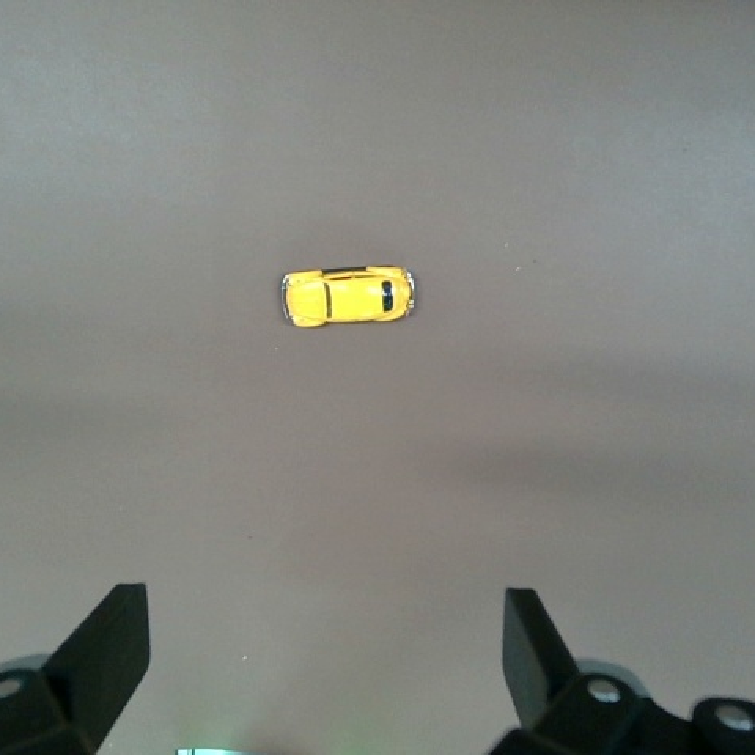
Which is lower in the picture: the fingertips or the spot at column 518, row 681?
the spot at column 518, row 681
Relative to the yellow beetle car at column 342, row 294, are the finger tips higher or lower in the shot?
lower
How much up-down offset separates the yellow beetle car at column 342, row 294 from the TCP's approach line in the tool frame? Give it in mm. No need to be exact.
up: 90
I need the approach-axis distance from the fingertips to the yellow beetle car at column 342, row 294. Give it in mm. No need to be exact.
347
